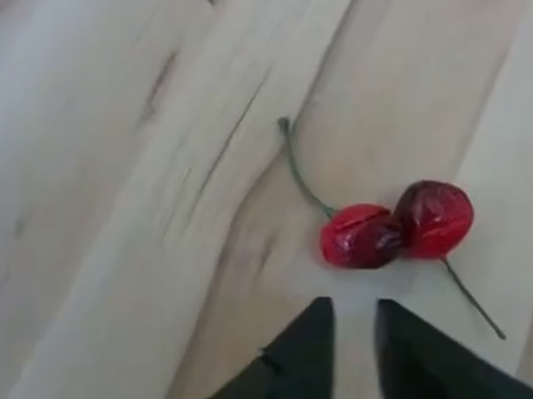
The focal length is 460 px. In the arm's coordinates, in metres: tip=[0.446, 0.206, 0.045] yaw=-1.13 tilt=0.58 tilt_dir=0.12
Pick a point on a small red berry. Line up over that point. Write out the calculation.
Small red berry: pixel (361, 232)
Going straight down, the gripper lands at: (329, 320)
Gap right in the image: about 0.004 m
Gap up in the image: about 0.022 m
Image right, in the arm's axes = (cos(yaw), sin(yaw)) = (cos(-1.13), sin(-1.13)) = (0.427, -0.904)
Image up, in the arm's axes = (-sin(yaw), cos(yaw)) = (0.904, 0.427)
Move = gap right * image right + gap up * image up = 0.004 * (0.427, -0.904) + 0.022 * (0.904, 0.427) = (0.022, 0.006) m
New position = tip + move = (0.446, 0.206) + (0.022, 0.006) = (0.468, 0.212) m
Length of the move = sqrt(0.022^2 + 0.006^2) = 0.023 m
Lined up before moving (within 0.02 m)? 0.023 >= 0.02, so no
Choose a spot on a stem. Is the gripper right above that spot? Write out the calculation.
Stem: pixel (444, 260)
Going straight down, the gripper lands at: (329, 320)
Gap right in the image: about 0.035 m
Gap up in the image: about 0.019 m
Image right, in the arm's axes = (cos(yaw), sin(yaw)) = (cos(-1.13), sin(-1.13)) = (0.427, -0.904)
Image up, in the arm's axes = (-sin(yaw), cos(yaw)) = (0.904, 0.427)
Move = gap right * image right + gap up * image up = 0.035 * (0.427, -0.904) + 0.019 * (0.904, 0.427) = (0.032, -0.024) m
New position = tip + move = (0.446, 0.206) + (0.032, -0.024) = (0.478, 0.182) m
Length of the move = sqrt(0.032^2 + (-0.024)^2) = 0.040 m
Lined up (within 0.02 m)? 0.040 >= 0.02, so no
